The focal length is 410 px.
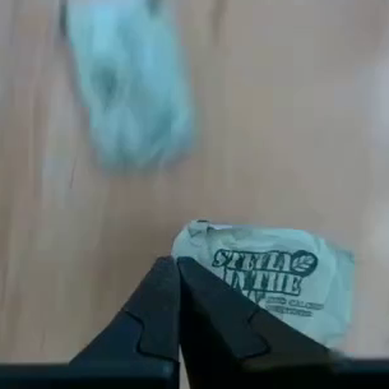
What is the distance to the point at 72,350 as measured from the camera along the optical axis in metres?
0.117

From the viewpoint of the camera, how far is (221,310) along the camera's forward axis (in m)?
0.076

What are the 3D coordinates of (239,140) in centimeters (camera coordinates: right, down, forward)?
(1.4, -1.8, 14.4)

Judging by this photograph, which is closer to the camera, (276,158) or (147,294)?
(147,294)

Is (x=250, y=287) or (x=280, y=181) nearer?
(x=250, y=287)

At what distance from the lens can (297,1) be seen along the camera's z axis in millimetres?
157

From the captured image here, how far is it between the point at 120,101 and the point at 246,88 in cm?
4.6

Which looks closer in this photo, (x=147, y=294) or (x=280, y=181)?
(x=147, y=294)

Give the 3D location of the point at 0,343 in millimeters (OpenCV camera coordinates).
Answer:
(-54, 42, 109)

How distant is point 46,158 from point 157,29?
5.5 cm

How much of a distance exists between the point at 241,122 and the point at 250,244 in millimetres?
47

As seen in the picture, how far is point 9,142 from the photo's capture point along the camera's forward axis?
113 mm

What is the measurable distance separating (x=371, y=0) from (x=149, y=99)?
0.335 ft

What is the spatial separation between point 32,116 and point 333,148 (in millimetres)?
107

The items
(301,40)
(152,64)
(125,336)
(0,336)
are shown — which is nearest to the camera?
(125,336)

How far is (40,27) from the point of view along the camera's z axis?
0.118 m

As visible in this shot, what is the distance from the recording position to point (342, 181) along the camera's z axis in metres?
0.161

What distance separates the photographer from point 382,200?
0.551 ft

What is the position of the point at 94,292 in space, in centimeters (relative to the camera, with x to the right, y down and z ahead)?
(-3.0, 2.9, 12.1)

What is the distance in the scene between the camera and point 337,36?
0.163m

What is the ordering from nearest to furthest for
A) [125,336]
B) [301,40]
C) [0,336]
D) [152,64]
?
[125,336] < [0,336] < [152,64] < [301,40]

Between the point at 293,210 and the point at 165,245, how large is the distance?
4.9 cm

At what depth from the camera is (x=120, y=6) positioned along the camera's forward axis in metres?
0.128
